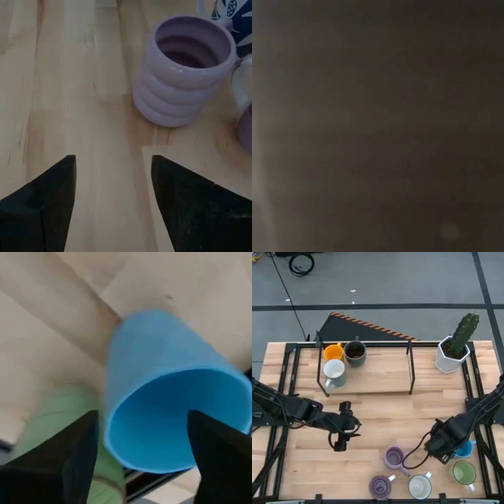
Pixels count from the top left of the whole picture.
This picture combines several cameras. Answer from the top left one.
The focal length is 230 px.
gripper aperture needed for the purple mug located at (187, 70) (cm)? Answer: Around 7.9 cm, I'd say.
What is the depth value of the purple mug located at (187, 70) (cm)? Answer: Somewhere near 20.2 cm.
